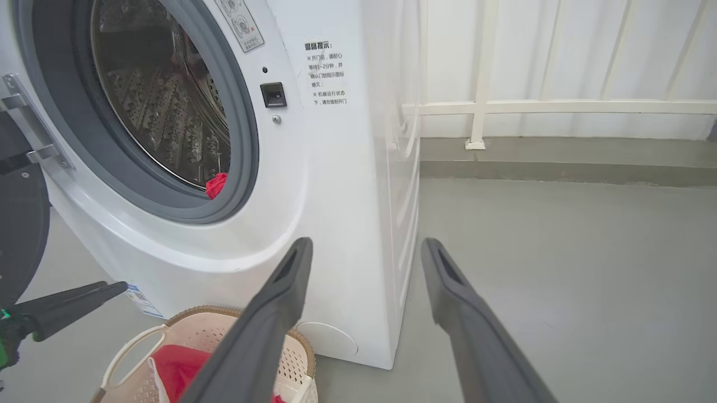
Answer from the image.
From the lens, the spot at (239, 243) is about 37.8 centimeters away.
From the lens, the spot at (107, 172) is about 38.1 centimeters away.
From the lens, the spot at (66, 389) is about 48.4 centimeters away.
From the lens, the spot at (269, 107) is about 25.2 centimeters away.
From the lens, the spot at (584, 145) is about 87.9 centimeters away.
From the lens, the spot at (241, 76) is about 24.8 centimeters away.
